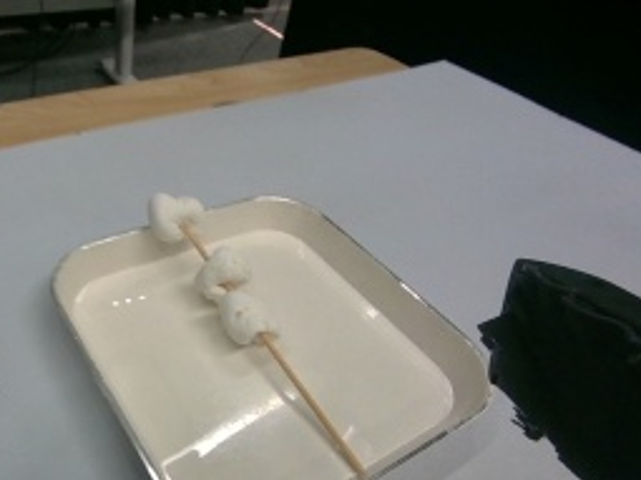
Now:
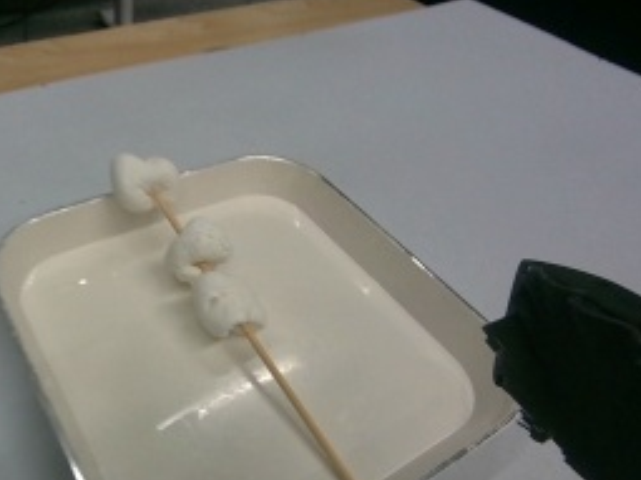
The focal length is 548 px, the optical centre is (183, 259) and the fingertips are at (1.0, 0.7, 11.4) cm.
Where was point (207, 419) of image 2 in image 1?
[234, 410]
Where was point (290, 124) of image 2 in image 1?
[293, 170]
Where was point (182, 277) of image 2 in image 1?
[209, 296]
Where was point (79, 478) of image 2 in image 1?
[141, 454]
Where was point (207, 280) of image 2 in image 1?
[232, 297]
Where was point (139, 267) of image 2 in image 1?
[172, 288]
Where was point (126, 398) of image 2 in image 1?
[168, 393]
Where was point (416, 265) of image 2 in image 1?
[403, 288]
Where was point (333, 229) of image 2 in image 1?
[333, 259]
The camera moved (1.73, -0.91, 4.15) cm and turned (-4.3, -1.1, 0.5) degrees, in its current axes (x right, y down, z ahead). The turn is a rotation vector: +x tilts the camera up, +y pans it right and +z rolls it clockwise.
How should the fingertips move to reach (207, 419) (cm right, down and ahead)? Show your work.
Match in image 1: (234, 410)
Lens distortion: small
Without the rotation = (234, 410) rotated by (4.3, 1.1, -0.5) degrees = (245, 366)
Parallax in y = 366 - 419 = -53 px
Pixels from centre = 366 - 259 = 107 px
Depth = (focal length * move down - pixels from centre * move ahead) / parallax = (548 * (-0.91) - 107 * 4.15) / (-53) = (-498.68 - 444.05) / (-53) = -942.73 / (-53) = 17.8 cm
Right of the camera = (x - centre x) * depth / focal length = (207 - 183) * 17.8 / 548 = 0.8 cm
Down from the camera = (y - centre y) * depth / focal length = (419 - 259) * 17.8 / 548 = 5.2 cm
Offset = (right, down, depth) - fingertips = (0.8, 5.2, 17.8) - (1.0, 0.7, 11.4) = (-0.2, 4.5, 6.4) cm
Between the fingers? no
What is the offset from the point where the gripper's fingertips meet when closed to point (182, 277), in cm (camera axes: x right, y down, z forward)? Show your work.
Match in image 1: (209, 296)
Lens distortion: small
Without the rotation = (209, 296) rotated by (4.3, 1.1, -0.5) degrees = (220, 255)
Parallax in x = 220 - 182 = 38 px
Pixels from centre = 220 - 183 = 37 px
Depth = (focal length * move right - pixels from centre * move ahead) / parallax = (548 * 1.73 - 37 * 4.15) / 38 = (948.04 - 153.55) / 38 = 794.49 / 38 = 20.9 cm
Right of the camera = (x - centre x) * depth / focal length = (182 - 183) * 20.9 / 548 = 0.0 cm
Down from the camera = (y - centre y) * depth / focal length = (277 - 259) * 20.9 / 548 = 0.7 cm
Offset = (right, down, depth) - fingertips = (0.0, 0.7, 20.9) - (1.0, 0.7, 11.4) = (-1.0, 0.0, 9.5) cm
Between the fingers? no
